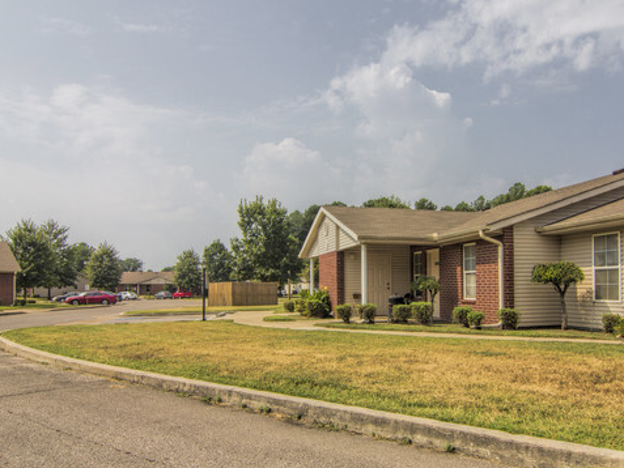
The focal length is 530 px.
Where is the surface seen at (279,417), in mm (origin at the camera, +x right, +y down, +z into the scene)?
(-367, 2101, 6062)

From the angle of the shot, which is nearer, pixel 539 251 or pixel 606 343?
pixel 606 343

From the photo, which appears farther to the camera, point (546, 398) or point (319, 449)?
point (546, 398)

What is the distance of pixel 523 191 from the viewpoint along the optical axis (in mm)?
62019

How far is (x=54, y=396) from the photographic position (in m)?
7.40

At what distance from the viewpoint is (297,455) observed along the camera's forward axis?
4.69m

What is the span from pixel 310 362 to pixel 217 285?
36584 millimetres

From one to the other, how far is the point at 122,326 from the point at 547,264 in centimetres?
1431

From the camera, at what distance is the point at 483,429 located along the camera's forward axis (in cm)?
468

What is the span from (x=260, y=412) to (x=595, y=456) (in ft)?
12.2

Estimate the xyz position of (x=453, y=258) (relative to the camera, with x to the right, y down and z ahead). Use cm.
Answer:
(487, 84, 1797)

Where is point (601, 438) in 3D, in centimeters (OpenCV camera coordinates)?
(244, 173, 430)

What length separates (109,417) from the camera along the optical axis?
6.17m

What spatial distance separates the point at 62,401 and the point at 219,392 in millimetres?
2023

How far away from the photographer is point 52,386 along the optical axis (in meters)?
8.18

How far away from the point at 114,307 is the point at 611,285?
132 feet

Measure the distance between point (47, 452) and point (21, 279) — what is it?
50472 mm

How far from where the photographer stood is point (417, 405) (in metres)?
5.63

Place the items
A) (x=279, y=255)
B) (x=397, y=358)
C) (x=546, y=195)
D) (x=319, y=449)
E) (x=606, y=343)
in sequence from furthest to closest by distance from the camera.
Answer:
(x=279, y=255) > (x=546, y=195) > (x=606, y=343) > (x=397, y=358) > (x=319, y=449)

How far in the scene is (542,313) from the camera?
590 inches

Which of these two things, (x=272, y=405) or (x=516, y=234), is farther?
(x=516, y=234)

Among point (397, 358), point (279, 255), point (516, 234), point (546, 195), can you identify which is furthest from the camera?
point (279, 255)

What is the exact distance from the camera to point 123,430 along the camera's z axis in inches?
220
